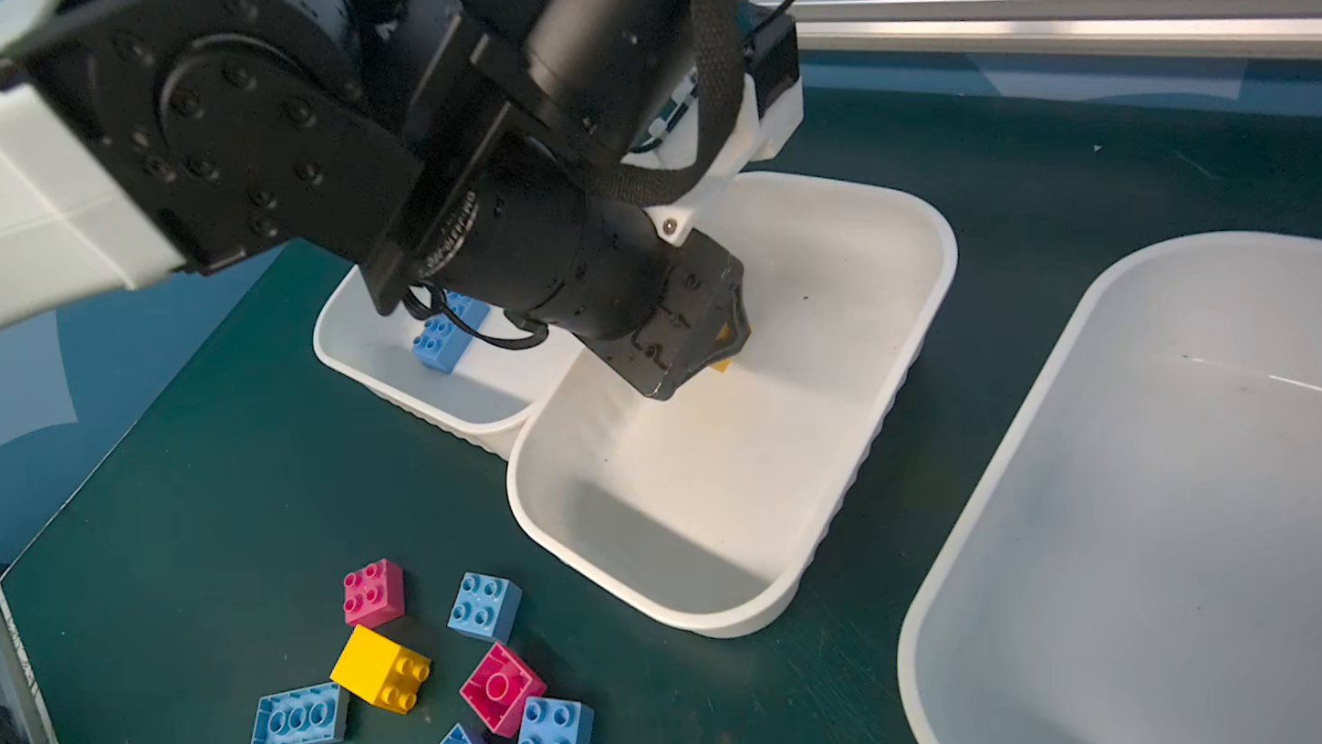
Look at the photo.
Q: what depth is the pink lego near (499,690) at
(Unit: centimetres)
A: 33.4 centimetres
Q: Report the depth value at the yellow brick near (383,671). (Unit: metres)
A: 0.348 metres
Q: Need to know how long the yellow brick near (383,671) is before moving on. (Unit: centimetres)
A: 4.9 centimetres
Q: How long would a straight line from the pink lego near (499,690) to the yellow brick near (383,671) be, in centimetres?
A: 7.0 centimetres
